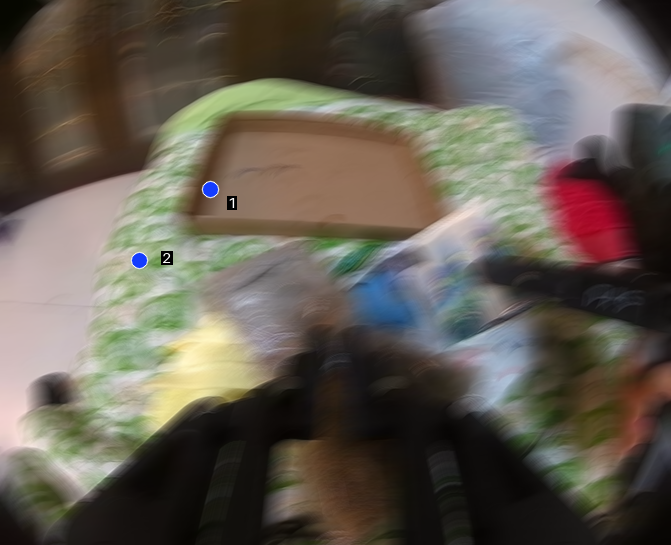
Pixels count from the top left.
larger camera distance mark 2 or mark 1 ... mark 1
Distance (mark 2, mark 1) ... 12.0 cm
